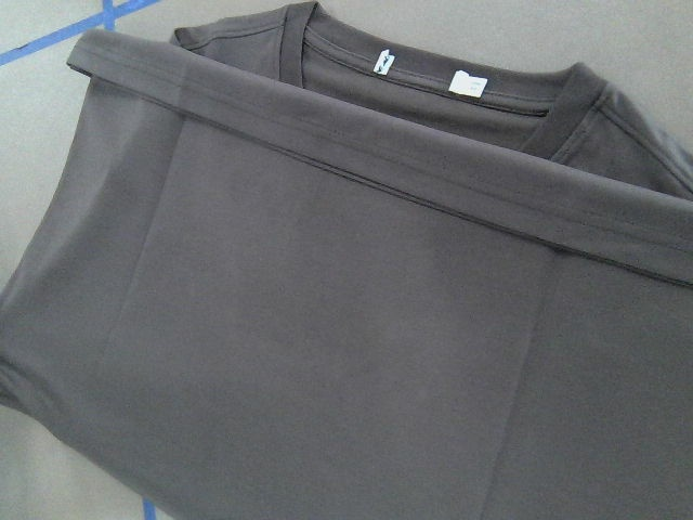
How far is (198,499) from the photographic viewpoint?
327mm

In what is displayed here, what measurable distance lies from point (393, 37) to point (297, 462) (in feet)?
0.881

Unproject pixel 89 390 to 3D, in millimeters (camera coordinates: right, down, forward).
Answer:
(-185, 94, 357)

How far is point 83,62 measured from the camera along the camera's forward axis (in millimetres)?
383

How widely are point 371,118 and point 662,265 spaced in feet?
0.579

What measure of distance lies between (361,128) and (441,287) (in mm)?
107

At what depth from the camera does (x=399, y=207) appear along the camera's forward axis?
0.989 ft

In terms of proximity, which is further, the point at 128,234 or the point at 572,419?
the point at 128,234

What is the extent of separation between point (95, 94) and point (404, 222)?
0.860 ft

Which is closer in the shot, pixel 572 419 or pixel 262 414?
pixel 572 419

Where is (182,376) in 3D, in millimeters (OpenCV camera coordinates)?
(-111, 79, 336)

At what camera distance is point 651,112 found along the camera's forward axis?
0.261 m

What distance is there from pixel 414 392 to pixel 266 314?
0.106 meters

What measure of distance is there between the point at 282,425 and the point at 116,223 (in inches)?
7.46

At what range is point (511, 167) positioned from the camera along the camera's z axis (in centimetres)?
27.6

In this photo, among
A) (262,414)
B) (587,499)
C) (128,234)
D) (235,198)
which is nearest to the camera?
(587,499)

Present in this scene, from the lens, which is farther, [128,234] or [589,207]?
[128,234]

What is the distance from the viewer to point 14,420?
394 mm

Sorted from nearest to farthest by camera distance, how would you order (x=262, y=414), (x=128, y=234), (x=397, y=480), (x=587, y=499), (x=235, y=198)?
1. (x=587, y=499)
2. (x=397, y=480)
3. (x=262, y=414)
4. (x=235, y=198)
5. (x=128, y=234)

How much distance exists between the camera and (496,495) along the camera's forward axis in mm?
273

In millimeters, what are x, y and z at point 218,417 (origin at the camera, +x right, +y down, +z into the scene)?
(-84, 104, 326)

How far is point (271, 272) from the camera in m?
0.326

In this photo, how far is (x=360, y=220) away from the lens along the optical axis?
0.309 meters
